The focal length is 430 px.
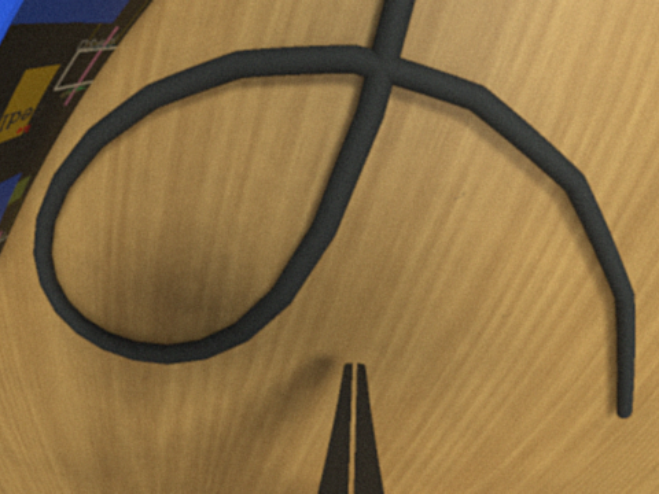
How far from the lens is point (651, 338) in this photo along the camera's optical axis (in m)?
0.118

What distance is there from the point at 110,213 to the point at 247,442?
3.88 inches

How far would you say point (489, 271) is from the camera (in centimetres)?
11.3

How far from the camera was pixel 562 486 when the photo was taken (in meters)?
0.157

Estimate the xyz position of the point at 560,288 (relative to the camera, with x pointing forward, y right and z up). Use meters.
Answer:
(0.113, 0.067, -0.012)

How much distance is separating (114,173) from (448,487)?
172mm

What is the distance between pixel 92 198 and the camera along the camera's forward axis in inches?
4.48

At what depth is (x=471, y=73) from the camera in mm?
91

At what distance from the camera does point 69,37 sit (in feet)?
0.233

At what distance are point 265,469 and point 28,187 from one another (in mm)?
138

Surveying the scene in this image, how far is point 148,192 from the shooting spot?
0.366 feet

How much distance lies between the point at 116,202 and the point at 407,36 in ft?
0.294

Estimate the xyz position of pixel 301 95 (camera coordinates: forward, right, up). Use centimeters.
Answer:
(9.7, -0.7, 3.6)

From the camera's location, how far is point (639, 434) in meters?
0.140

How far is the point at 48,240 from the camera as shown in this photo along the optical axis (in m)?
0.116

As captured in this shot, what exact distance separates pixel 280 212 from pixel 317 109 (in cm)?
2.8

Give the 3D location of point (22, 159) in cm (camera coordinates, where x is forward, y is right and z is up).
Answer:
(9.4, -8.3, 2.3)
